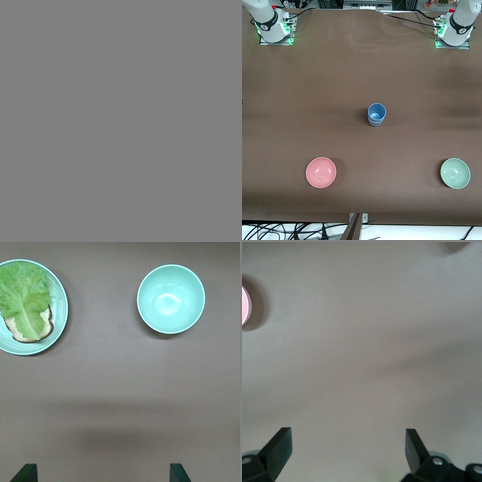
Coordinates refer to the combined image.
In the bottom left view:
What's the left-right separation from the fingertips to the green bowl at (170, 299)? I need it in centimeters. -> Right 12.3 cm.
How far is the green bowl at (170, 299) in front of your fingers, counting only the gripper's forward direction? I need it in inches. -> About 13.4 in.
